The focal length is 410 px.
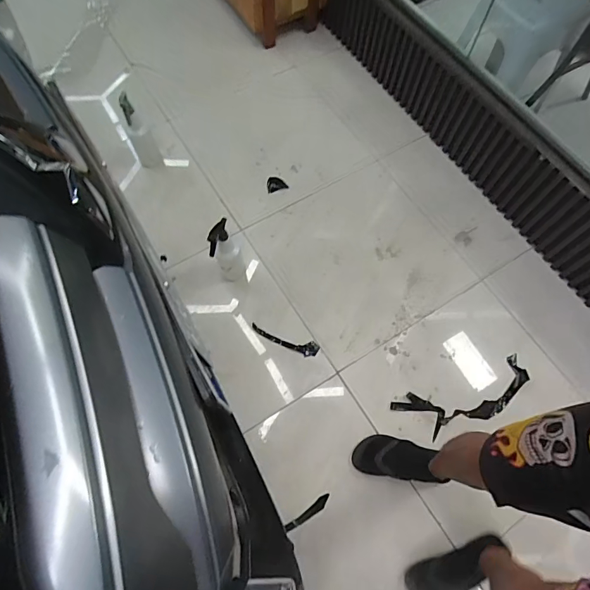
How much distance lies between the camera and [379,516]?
1.111 m

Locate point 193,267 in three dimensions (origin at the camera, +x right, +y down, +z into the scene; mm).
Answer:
(-336, -91, 1355)

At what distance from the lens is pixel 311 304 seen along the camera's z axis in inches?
53.06

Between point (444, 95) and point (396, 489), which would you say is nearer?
point (396, 489)

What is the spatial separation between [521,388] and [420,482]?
0.422 metres

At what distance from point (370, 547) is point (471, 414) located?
470 mm

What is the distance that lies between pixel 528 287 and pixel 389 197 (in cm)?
59.5

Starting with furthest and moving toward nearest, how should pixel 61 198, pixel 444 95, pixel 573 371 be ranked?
pixel 444 95
pixel 573 371
pixel 61 198

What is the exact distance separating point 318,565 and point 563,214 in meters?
1.259

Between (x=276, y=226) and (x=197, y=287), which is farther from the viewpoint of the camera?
(x=276, y=226)

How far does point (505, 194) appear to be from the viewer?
144.9 cm

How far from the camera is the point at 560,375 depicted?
1.231 meters

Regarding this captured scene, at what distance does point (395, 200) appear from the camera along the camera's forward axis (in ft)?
5.241

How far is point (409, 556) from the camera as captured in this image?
107.5 cm

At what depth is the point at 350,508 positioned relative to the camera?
1115mm

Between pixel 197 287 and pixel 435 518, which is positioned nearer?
pixel 435 518

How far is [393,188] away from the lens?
5.253 feet

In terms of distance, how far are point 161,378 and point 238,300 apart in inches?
37.72

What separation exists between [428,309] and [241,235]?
674 millimetres

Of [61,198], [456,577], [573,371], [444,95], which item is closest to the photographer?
[61,198]

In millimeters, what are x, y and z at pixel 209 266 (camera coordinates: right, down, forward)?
(-284, -95, 1357)

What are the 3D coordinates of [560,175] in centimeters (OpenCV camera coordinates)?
(79.3, -35.6, 122.5)

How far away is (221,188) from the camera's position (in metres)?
1.542
